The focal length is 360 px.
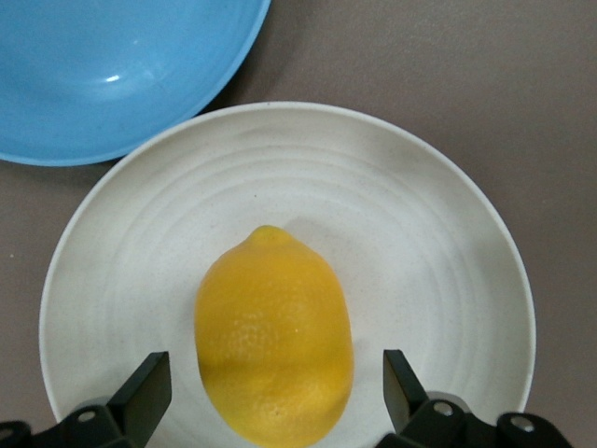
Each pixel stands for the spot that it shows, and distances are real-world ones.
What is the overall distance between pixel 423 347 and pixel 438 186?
0.08 metres

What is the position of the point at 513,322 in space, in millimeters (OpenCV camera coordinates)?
(94, 43, 159)

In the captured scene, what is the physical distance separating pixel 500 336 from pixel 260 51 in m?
0.17

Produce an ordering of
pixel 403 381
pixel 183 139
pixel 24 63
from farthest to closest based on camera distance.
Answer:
1. pixel 24 63
2. pixel 183 139
3. pixel 403 381

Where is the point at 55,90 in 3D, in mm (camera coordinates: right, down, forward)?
(-114, -63, 167)

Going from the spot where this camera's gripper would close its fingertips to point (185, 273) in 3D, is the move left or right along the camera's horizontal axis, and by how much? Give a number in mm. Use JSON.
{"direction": "left", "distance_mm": 45}

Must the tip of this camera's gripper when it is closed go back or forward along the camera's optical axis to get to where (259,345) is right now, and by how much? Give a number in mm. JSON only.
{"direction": "back", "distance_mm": 38}

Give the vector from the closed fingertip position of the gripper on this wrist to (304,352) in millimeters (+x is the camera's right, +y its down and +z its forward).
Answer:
(12, -15, -36)

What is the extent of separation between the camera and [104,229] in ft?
0.50

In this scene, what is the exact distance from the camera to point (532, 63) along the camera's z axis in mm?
171

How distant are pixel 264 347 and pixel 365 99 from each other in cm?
12.3

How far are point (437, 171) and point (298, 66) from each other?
8.1 cm

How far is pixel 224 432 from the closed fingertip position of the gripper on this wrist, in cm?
5.7

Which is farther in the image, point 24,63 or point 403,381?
point 24,63

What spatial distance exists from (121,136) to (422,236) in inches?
5.53

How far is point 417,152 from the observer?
0.15 m

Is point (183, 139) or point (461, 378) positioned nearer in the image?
point (183, 139)

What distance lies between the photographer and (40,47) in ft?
0.55

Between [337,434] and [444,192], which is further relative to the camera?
[337,434]

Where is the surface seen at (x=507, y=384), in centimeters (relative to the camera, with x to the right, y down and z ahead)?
(9.5, 7.3, 16.4)

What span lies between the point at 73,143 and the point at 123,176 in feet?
0.11

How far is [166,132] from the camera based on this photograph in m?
0.14

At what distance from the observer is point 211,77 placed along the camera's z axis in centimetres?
15.2

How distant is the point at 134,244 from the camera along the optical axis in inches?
6.46

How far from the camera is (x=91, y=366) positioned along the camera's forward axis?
0.16 metres

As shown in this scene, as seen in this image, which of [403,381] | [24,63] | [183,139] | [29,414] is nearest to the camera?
[403,381]

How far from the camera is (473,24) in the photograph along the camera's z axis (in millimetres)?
169
